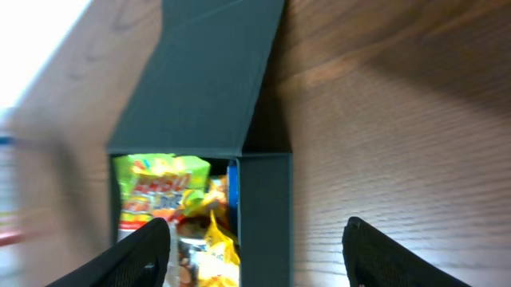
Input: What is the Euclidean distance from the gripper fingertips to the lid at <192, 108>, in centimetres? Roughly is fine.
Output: 17 centimetres.
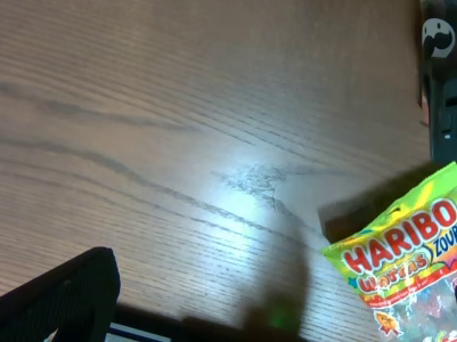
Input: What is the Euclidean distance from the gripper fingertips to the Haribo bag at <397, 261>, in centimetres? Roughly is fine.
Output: 26 centimetres.
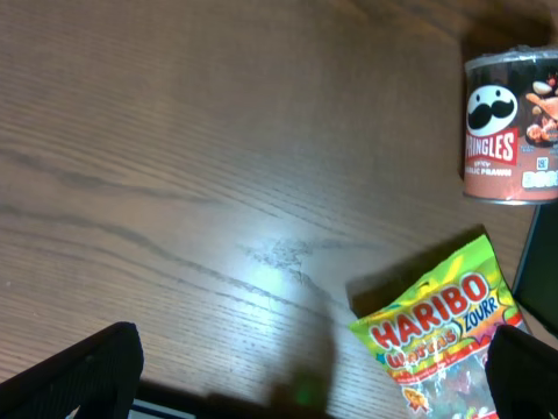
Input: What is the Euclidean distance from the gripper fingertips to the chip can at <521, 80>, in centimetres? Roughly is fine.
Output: 24 centimetres.
